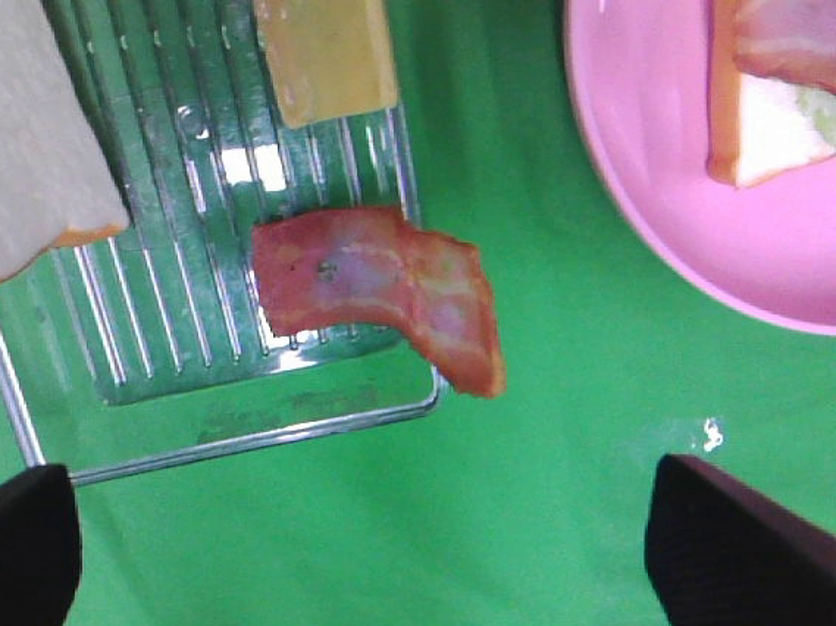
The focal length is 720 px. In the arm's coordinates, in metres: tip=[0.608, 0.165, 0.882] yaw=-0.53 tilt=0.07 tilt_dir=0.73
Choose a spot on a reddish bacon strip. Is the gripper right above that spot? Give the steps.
Reddish bacon strip: at (347, 265)
Going straight down, the gripper lands at: (347, 288)
Error right in the picture ≈ -0.001 m
Error up in the picture ≈ 0.009 m
Picture right, in the arm's axes = (cos(yaw), sin(yaw)) = (cos(-0.53), sin(-0.53)) = (0.863, -0.506)
Picture up, in the arm's axes = (-sin(yaw), cos(yaw)) = (0.506, 0.863)
Move = error right × picture right + error up × picture up = -0.001 × (0.863, -0.506) + 0.009 × (0.506, 0.863) = (0.004, 0.008) m
Goal = tip + move = (0.608, 0.165) + (0.004, 0.008) = (0.612, 0.173) m
Length of the move = √(0.004² + 0.008²) = 0.009 m
Lined up (within 0.02 m)? 0.009 < 0.02, so yes
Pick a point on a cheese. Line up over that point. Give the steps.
Cheese: at (328, 47)
Going straight down, the gripper lands at: (347, 288)
Error right in the picture ≈ -0.008 m
Error up in the picture ≈ 0.080 m
Picture right, in the arm's axes = (cos(yaw), sin(yaw)) = (cos(-0.53), sin(-0.53)) = (0.863, -0.506)
Picture up, in the arm's axes = (-sin(yaw), cos(yaw)) = (0.506, 0.863)
Move = error right × picture right + error up × picture up = -0.008 × (0.863, -0.506) + 0.080 × (0.506, 0.863) = (0.034, 0.073) m
Goal = tip + move = (0.608, 0.165) + (0.034, 0.073) = (0.642, 0.238) m
Length of the move = √(0.034² + 0.073²) = 0.081 m
Lined up already (within 0.02 m)? 0.081 ≥ 0.02, so no
